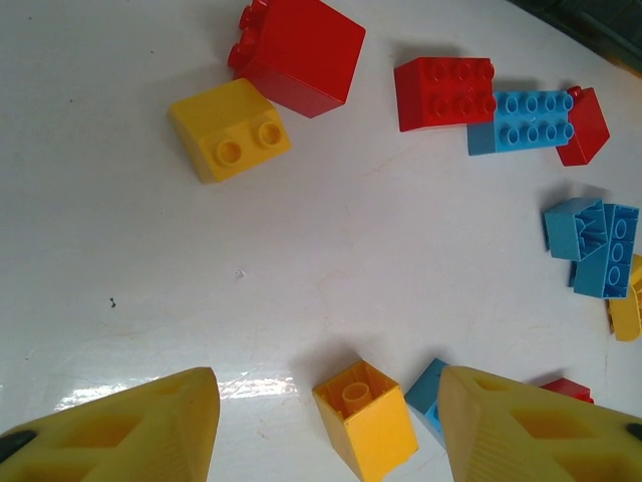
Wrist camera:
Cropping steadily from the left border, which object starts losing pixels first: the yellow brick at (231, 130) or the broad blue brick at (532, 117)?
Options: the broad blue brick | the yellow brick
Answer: the yellow brick
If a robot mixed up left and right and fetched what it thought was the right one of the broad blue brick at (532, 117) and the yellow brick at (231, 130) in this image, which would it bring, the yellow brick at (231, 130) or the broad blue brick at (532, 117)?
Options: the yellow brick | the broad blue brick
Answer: the yellow brick
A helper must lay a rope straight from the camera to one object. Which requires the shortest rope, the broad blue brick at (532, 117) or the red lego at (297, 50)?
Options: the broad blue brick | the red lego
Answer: the red lego
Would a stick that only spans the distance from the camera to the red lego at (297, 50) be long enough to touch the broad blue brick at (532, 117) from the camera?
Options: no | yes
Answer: no
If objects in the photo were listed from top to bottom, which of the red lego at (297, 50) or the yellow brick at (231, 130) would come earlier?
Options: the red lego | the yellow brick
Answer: the red lego
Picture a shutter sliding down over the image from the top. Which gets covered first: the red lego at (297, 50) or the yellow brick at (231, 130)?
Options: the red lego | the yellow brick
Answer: the red lego
